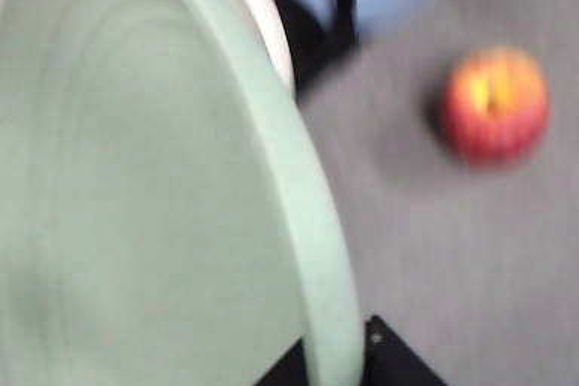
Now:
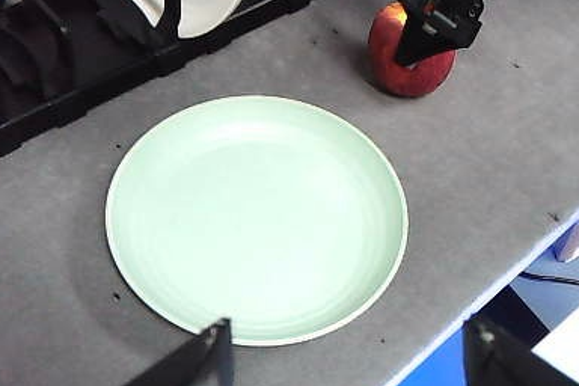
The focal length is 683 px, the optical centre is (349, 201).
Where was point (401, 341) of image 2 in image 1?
out of view
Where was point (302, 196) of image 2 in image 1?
hidden
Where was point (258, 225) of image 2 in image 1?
hidden
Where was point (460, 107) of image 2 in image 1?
[557, 162]
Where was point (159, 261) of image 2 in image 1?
out of view
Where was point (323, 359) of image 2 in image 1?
out of view
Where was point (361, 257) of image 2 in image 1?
out of view
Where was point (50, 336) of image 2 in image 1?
out of view
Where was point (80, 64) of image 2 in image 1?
hidden
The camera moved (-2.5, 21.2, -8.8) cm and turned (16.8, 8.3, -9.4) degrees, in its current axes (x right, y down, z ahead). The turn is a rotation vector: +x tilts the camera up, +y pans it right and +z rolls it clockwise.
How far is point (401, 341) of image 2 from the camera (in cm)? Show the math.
Match in image 1: out of view, so can't triangulate
Depth by eye ≈ 44.6 cm
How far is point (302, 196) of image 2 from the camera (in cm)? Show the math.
Match in image 1: hidden, so can't triangulate
Depth by eye ≈ 49.0 cm
